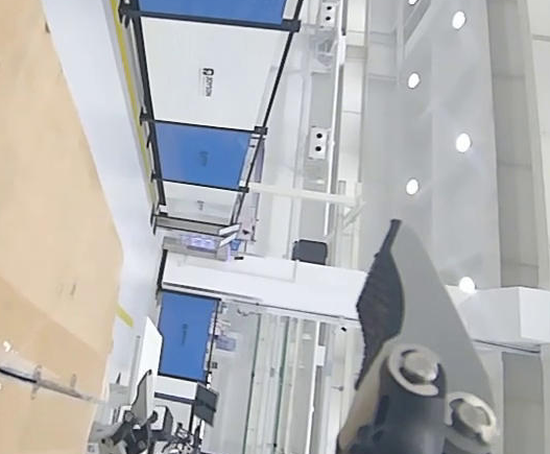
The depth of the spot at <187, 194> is 556 cm.
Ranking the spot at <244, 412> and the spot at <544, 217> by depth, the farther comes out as the spot at <244, 412>.
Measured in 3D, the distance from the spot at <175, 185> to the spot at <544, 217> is 346 cm.
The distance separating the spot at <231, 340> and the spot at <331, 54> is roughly 409 cm.
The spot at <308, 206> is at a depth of 702 cm.
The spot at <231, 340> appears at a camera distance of 724 cm.
